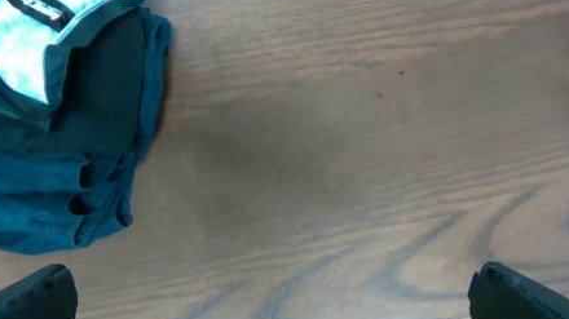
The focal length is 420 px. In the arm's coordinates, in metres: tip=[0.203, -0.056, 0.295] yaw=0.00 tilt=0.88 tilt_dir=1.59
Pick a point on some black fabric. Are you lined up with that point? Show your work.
Black fabric: pixel (97, 115)
Where the gripper would land if lowered straight down: (277, 315)
Gap right in the image ≈ -0.163 m
Gap up in the image ≈ 0.163 m
Image right, in the arm's axes = (cos(yaw), sin(yaw)) = (cos(0.00), sin(0.00)) = (1.000, 0.000)
Image up, in the arm's axes = (-sin(yaw), cos(yaw)) = (0.000, 1.000)
Move = gap right × image right + gap up × image up = -0.163 × (1.000, 0.000) + 0.163 × (0.000, 1.000) = (-0.163, 0.163) m
Goal = tip + move = (0.203, -0.056) + (-0.163, 0.163) = (0.040, 0.107) m
Length of the move = √((-0.163)² + 0.163²) = 0.231 m
Lined up (within 0.02 m)? 0.231 ≥ 0.02, so no
